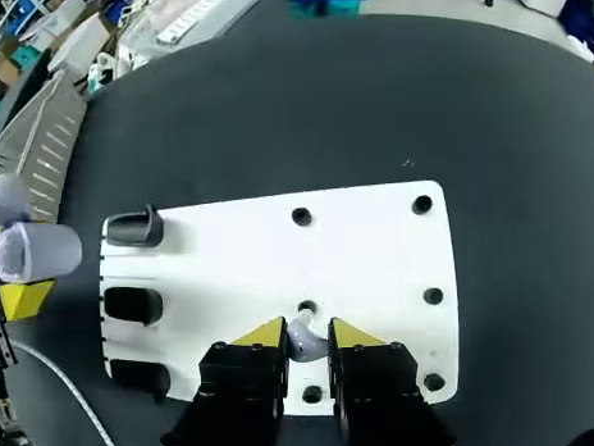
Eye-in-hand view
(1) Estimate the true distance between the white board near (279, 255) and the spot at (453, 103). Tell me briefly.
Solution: roughly 0.196 m
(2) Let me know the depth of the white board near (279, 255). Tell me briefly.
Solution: About 0.180 m.
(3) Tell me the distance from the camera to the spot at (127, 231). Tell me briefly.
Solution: 0.179 m or so.
